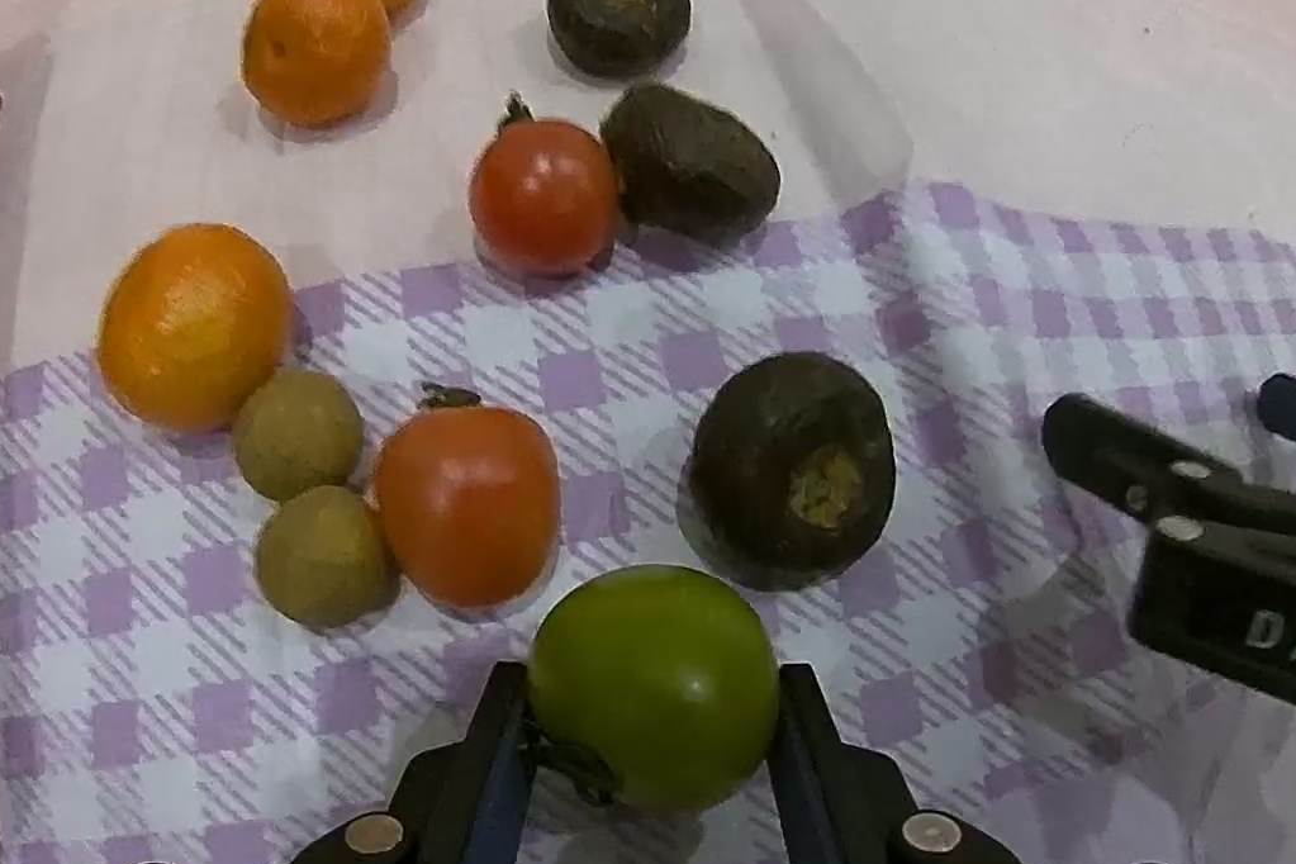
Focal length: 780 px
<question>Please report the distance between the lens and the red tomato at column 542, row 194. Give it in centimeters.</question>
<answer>About 13.8 cm</answer>
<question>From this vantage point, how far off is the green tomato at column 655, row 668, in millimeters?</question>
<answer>About 100 mm</answer>
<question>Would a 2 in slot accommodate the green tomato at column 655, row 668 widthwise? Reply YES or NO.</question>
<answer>YES</answer>
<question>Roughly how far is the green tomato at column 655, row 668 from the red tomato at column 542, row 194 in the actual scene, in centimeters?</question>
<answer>About 8.9 cm</answer>
